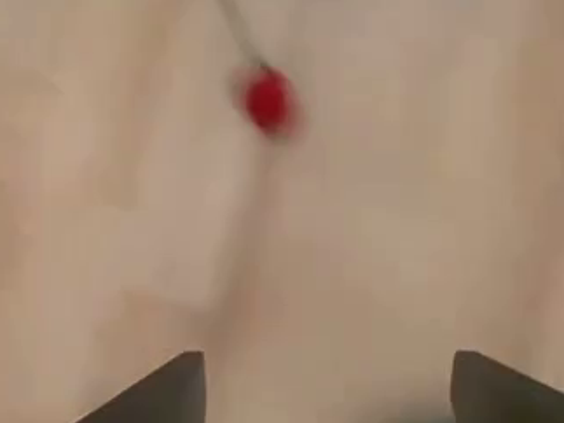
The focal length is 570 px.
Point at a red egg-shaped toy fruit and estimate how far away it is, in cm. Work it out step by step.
Position in the image: (266, 88)
Endpoints: (260, 67), (277, 135)
Apparent span = √((277 - 260)² + (135 - 67)²) = 70 px
True span ≈ 3.0 cm
Distance from the camera = focal length × true span / apparent span = 570 × 3.0 / 70 = 24.4 cm
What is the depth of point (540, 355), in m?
0.241
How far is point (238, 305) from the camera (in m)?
0.247
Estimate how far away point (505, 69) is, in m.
0.236
